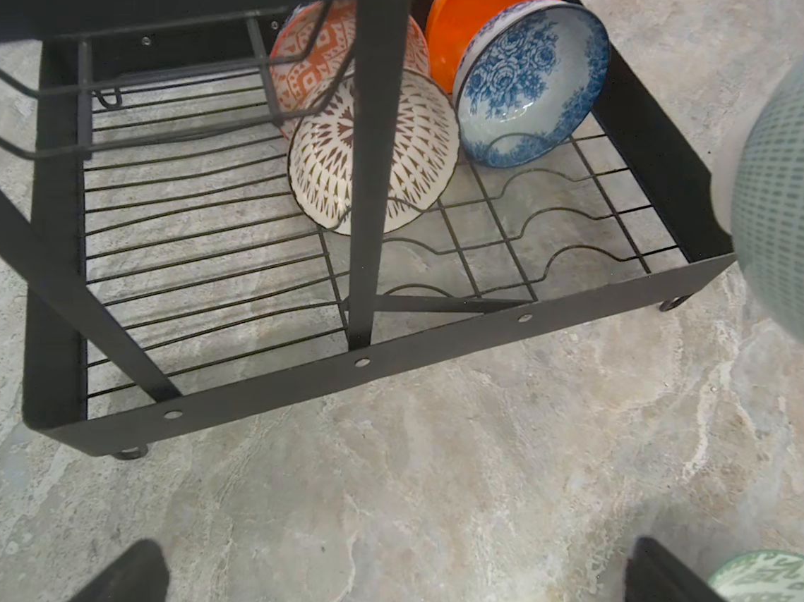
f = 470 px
Query: Horizontally in the frame, is the hand to the right or left of the blue floral bowl at 536,59?
Result: left
Query: Moving forward 0.6 metres, would the gripper's fingertips go farther than the blue floral bowl at 536,59?
Result: yes
